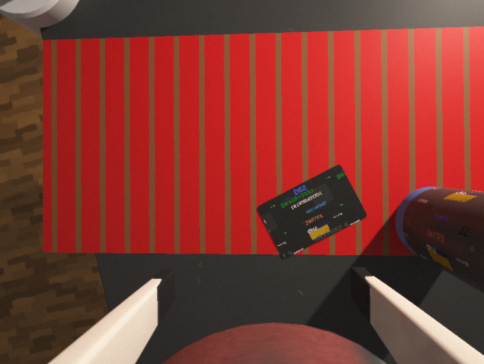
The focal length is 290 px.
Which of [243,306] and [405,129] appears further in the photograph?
[243,306]

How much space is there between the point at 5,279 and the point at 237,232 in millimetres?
1433

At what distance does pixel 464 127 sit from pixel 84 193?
1.165ft

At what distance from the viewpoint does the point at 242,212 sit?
0.27 m

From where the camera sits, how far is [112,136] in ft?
0.93

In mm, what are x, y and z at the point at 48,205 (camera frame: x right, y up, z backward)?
(-184, -22, -293)

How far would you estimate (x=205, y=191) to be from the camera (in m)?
0.28

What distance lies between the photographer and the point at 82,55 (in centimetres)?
28.4

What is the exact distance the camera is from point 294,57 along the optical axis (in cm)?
26.1

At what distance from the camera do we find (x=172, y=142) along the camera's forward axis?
277 millimetres

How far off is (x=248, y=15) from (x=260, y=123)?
0.334 feet

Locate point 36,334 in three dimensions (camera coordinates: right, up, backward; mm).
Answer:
(-829, -616, -1267)

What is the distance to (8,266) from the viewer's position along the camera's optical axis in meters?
1.27

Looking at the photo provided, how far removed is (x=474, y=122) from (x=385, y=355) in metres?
0.22

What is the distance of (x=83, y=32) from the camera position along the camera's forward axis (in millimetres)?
284
